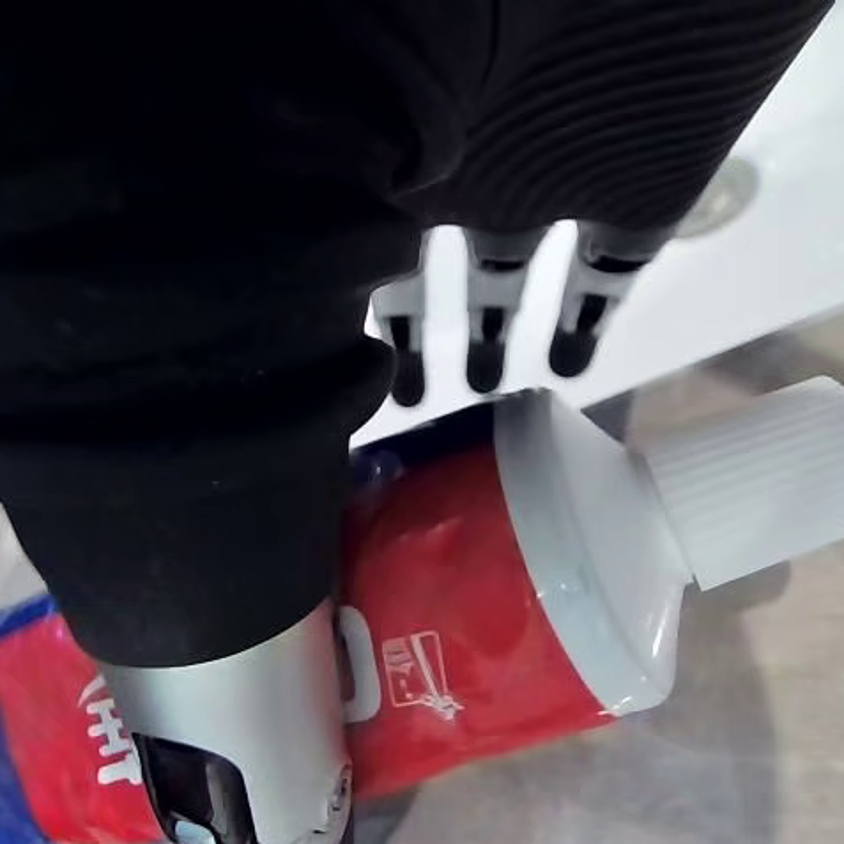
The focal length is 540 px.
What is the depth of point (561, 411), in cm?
10.2
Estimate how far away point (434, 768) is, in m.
0.101
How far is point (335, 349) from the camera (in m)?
0.063
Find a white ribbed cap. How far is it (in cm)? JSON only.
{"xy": [768, 478], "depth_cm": 10.3}
